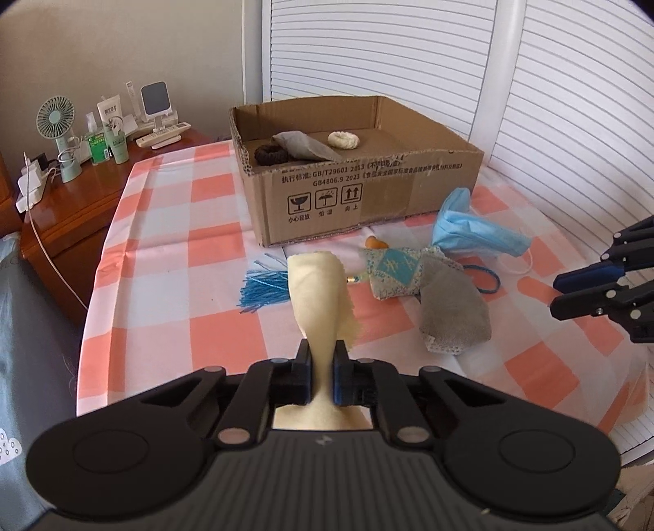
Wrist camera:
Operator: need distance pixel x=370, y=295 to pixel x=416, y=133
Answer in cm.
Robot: 27.7cm.
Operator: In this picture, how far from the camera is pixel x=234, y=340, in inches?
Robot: 8.2in.
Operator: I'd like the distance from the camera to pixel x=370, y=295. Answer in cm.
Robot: 24.0cm.
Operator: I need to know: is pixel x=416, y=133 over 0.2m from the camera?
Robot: Yes.
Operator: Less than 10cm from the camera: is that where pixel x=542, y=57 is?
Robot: No.
